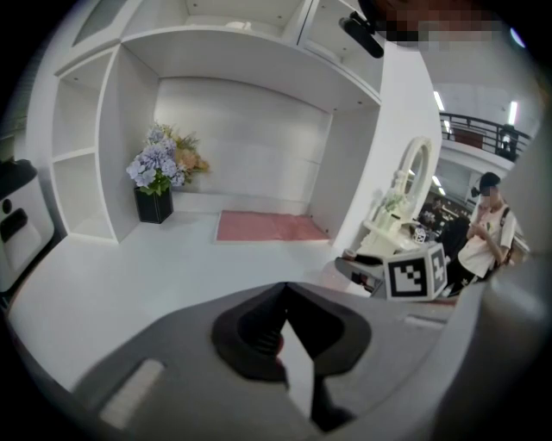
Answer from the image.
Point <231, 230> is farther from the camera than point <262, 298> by 303 mm.
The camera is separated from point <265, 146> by 444 mm.
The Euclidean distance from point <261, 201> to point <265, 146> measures 215 mm.
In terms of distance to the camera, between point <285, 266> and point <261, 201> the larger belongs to point <261, 201>.
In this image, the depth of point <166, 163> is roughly 233 mm.
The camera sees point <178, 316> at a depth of 48 mm.
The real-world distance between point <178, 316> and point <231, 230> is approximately 346 mm.
